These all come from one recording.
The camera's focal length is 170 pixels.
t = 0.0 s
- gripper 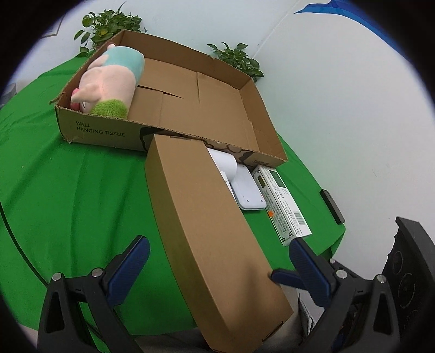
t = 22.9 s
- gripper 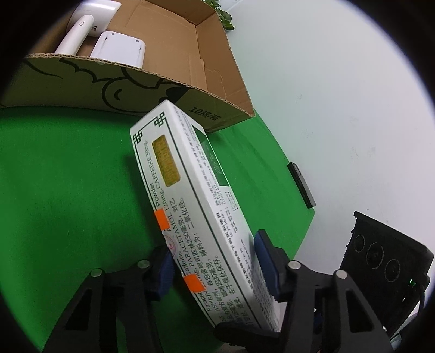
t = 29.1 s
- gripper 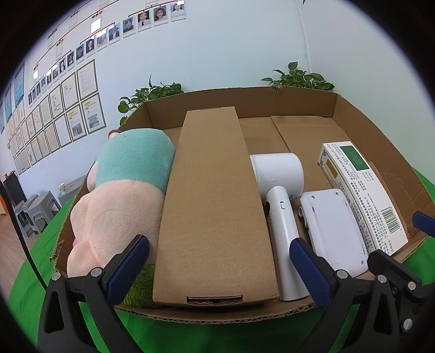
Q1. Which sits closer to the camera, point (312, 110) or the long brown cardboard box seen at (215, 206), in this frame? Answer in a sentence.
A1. Comparing point (312, 110) and the long brown cardboard box seen at (215, 206), the smaller distance from the camera belongs to the long brown cardboard box seen at (215, 206).

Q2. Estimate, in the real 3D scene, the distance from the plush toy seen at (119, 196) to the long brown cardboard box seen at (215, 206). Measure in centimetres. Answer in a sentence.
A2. In the real scene, the plush toy seen at (119, 196) and the long brown cardboard box seen at (215, 206) are separated by 8.2 centimetres, point to point.

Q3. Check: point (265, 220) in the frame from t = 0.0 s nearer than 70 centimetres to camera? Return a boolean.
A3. true

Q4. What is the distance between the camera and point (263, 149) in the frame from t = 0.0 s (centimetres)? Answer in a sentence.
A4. The range from the camera to point (263, 149) in the frame from t = 0.0 s is 41.2 centimetres.

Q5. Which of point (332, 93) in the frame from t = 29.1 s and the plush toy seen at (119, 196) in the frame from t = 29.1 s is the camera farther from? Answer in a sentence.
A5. Between point (332, 93) in the frame from t = 29.1 s and the plush toy seen at (119, 196) in the frame from t = 29.1 s, the greater distance from the camera belongs to point (332, 93) in the frame from t = 29.1 s.

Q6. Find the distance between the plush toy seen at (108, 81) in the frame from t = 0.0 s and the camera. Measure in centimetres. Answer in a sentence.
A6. From where the picture was taken, the plush toy seen at (108, 81) in the frame from t = 0.0 s is about 16.0 centimetres away.

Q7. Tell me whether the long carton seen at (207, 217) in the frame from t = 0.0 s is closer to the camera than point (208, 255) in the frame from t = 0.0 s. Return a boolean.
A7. false

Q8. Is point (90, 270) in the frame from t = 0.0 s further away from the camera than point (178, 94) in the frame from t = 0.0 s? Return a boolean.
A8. false

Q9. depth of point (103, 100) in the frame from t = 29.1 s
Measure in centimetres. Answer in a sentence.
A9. The distance from the camera to point (103, 100) in the frame from t = 29.1 s is 107.0 centimetres.

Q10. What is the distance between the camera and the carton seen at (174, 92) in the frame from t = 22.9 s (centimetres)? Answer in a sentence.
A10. The camera sees the carton seen at (174, 92) in the frame from t = 22.9 s at a depth of 12.9 centimetres.

